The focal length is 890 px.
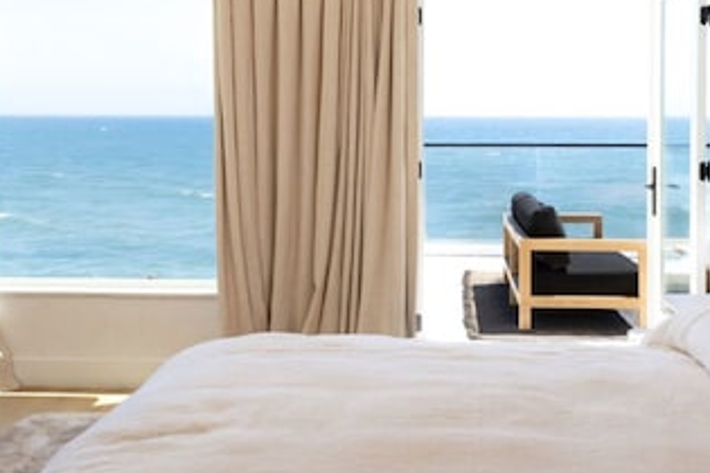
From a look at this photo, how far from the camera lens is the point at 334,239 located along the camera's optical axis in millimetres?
3811

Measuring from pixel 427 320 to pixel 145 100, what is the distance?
218 cm

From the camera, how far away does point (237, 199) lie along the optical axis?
3.86 meters

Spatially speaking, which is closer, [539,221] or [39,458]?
[39,458]

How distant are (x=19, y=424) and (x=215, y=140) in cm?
137

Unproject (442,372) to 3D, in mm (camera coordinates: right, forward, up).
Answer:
(218, 2209, -332)

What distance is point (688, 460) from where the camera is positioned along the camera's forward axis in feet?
5.28

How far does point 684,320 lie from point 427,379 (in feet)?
2.44

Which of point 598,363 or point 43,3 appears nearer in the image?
point 598,363

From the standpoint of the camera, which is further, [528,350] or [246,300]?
[246,300]

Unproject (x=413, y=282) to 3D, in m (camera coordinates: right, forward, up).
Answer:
(0.26, 3.89, -0.20)

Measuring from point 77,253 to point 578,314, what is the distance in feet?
10.0

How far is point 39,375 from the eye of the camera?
423 centimetres

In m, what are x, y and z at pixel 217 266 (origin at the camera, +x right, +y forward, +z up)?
(-0.59, 3.95, -0.13)

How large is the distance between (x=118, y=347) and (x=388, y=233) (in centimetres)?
138

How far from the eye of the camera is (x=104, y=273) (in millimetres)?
4452

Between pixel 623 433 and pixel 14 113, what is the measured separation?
12.0 feet

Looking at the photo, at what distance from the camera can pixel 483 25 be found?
12.1 meters

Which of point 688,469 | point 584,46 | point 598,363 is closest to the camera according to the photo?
point 688,469

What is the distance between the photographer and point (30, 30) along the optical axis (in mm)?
4417

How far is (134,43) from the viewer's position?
4.54 meters

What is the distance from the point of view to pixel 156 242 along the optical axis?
5.13 metres

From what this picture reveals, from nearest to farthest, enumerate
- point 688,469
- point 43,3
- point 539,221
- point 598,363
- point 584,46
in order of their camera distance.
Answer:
point 688,469 → point 598,363 → point 43,3 → point 539,221 → point 584,46
